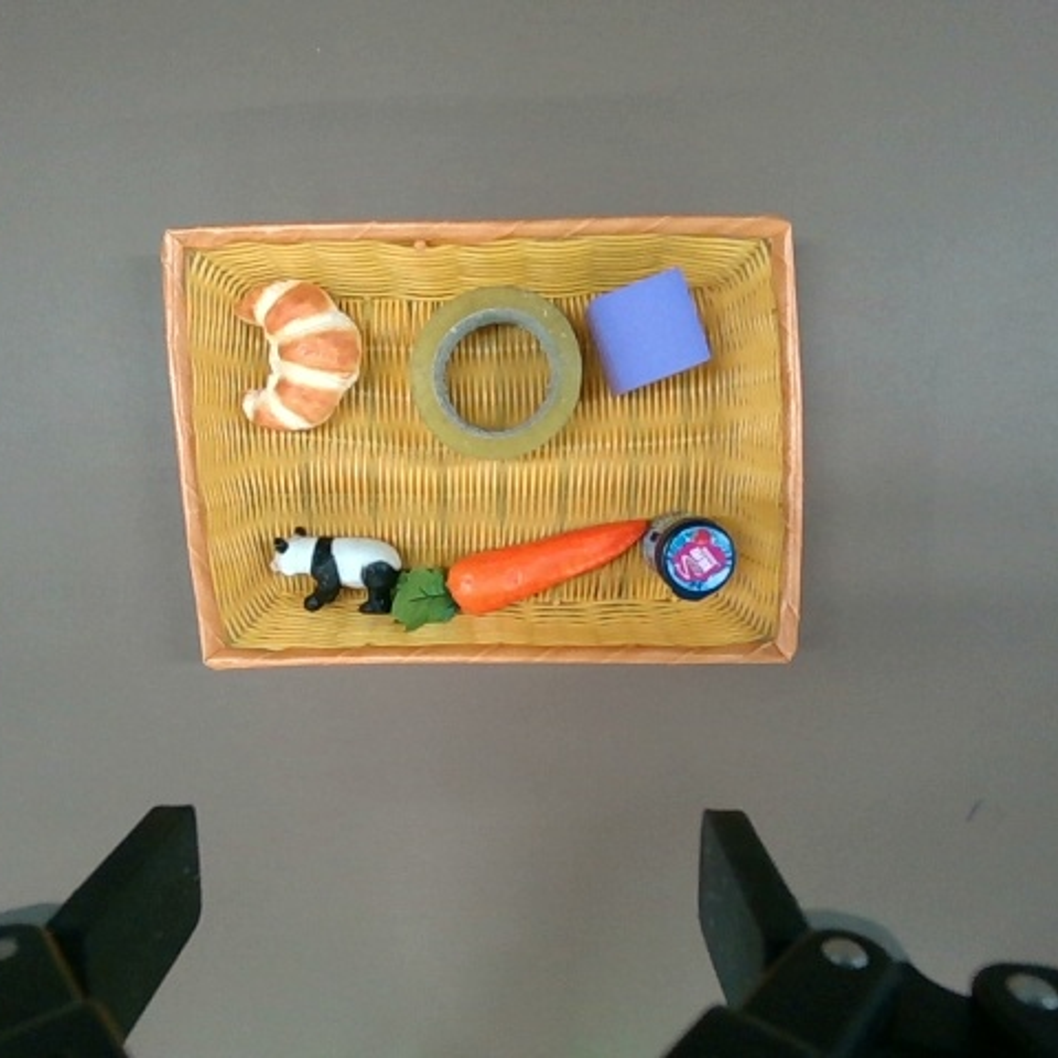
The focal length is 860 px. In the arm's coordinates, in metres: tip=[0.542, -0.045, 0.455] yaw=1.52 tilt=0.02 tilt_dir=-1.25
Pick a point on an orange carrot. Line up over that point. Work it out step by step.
Orange carrot: pixel (499, 578)
Spot straight below the gripper: (500, 570)
Gap right in the image ≈ -0.001 m
Gap up in the image ≈ -0.005 m
Image right, in the arm's axes = (cos(yaw), sin(yaw)) = (cos(1.52), sin(1.52)) = (0.051, 0.999)
Image up, in the arm's axes = (-sin(yaw), cos(yaw)) = (-0.999, 0.051)
Move = gap right × image right + gap up × image up = -0.001 × (0.051, 0.999) + (-0.005) × (-0.999, 0.051) = (0.005, -0.001) m
Goal = tip + move = (0.542, -0.045) + (0.005, -0.001) = (0.547, -0.046) m
Distance to move = √(0.005² + (-0.001)²) = 0.005 m
Lined up before moving (within 0.02 m)? 0.005 < 0.02, so yes
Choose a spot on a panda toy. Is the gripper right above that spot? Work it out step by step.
Panda toy: pixel (336, 560)
Spot straight below the gripper: (500, 570)
Gap right in the image ≈ -0.114 m
Gap up in the image ≈ 0.008 m
Image right, in the arm's axes = (cos(yaw), sin(yaw)) = (cos(1.52), sin(1.52)) = (0.051, 0.999)
Image up, in the arm's axes = (-sin(yaw), cos(yaw)) = (-0.999, 0.051)
Move = gap right × image right + gap up × image up = -0.114 × (0.051, 0.999) + 0.008 × (-0.999, 0.051) = (-0.014, -0.113) m
Goal = tip + move = (0.542, -0.045) + (-0.014, -0.113) = (0.528, -0.158) m
Distance to move = √((-0.014)² + (-0.113)²) = 0.114 m
Lined up (within 0.02 m)? 0.114 ≥ 0.02, so no
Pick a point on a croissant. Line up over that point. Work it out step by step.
Croissant: pixel (311, 340)
Spot straight below the gripper: (500, 570)
Gap right in the image ≈ -0.119 m
Gap up in the image ≈ 0.155 m
Image right, in the arm's axes = (cos(yaw), sin(yaw)) = (cos(1.52), sin(1.52)) = (0.051, 0.999)
Image up, in the arm's axes = (-sin(yaw), cos(yaw)) = (-0.999, 0.051)
Move = gap right × image right + gap up × image up = -0.119 × (0.051, 0.999) + 0.155 × (-0.999, 0.051) = (-0.161, -0.111) m
Goal = tip + move = (0.542, -0.045) + (-0.161, -0.111) = (0.381, -0.156) m
Distance to move = √((-0.161)² + (-0.111)²) = 0.196 m
Lined up before moving (within 0.02 m)? 0.196 ≥ 0.02, so no
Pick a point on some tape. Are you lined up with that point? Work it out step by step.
Tape: pixel (488, 307)
Spot straight below the gripper: (500, 570)
Gap right in the image ≈ -0.005 m
Gap up in the image ≈ 0.173 m
Image right, in the arm's axes = (cos(yaw), sin(yaw)) = (cos(1.52), sin(1.52)) = (0.051, 0.999)
Image up, in the arm's axes = (-sin(yaw), cos(yaw)) = (-0.999, 0.051)
Move = gap right × image right + gap up × image up = -0.005 × (0.051, 0.999) + 0.173 × (-0.999, 0.051) = (-0.173, 0.004) m
Goal = tip + move = (0.542, -0.045) + (-0.173, 0.004) = (0.369, -0.041) m
Distance to move = √((-0.173)² + 0.004²) = 0.173 m
Lined up (within 0.02 m)? 0.173 ≥ 0.02, so no
